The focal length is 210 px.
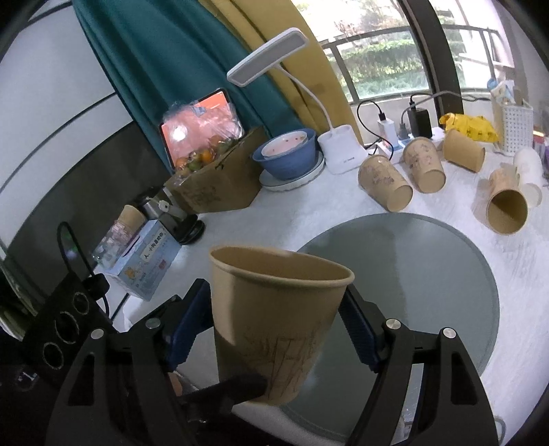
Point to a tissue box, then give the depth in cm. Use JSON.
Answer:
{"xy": [144, 264], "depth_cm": 42.1}

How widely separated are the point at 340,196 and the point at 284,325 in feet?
1.17

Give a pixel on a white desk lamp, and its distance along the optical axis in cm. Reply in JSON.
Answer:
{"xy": [343, 151], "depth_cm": 45.2}

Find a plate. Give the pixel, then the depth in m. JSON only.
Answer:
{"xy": [278, 183], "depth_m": 0.503}

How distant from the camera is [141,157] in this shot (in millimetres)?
537

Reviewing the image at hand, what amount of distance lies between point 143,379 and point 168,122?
0.67 metres

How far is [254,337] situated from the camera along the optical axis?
2.95 inches

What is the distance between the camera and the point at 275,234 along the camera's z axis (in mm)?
394

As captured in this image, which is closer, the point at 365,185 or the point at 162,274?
the point at 365,185

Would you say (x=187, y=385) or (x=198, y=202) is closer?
(x=187, y=385)

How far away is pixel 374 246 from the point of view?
0.27 meters

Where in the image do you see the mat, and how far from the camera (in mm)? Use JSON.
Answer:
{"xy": [429, 281], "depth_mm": 191}

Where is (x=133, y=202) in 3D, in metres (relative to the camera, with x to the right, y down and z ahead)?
(-0.360, -0.057, 0.465)

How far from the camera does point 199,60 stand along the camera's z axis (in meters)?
0.44

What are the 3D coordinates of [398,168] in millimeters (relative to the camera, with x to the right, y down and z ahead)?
(259, -114, 363)

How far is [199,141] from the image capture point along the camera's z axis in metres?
0.53

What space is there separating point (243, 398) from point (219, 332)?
1.38 inches

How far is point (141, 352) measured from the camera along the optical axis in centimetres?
5.4

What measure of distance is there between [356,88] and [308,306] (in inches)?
82.32

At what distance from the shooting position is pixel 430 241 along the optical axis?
0.23m

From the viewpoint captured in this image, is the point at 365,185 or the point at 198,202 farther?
the point at 198,202
